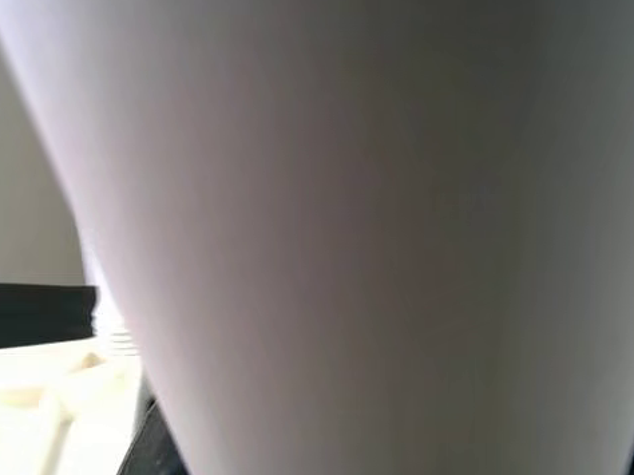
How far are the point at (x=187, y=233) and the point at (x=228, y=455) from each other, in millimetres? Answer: My estimate is 27mm.
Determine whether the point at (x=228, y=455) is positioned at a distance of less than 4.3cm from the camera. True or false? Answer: false
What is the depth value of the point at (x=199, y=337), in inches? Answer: It's roughly 2.2in from the lens.
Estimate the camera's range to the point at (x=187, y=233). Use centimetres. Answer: I'd say 5.1cm.
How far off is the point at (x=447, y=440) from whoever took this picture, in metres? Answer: It's roughly 0.056m from the lens.
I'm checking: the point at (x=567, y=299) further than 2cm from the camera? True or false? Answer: true
